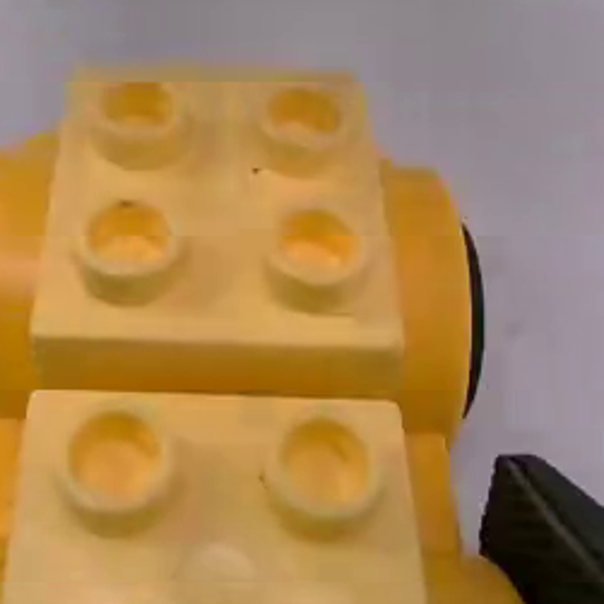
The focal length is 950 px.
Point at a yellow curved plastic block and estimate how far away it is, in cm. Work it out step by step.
Position in the image: (217, 569)
Edge pixels: (8, 563), (422, 563)
Apparent size = 422 - 8 = 414 px
Actual size ≈ 3.1 cm
Depth = focal length × actual size / apparent size = 950 × 3.1 / 414 = 7.1 cm
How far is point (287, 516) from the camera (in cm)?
7.2
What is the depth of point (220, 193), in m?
0.087
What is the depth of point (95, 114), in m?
0.089
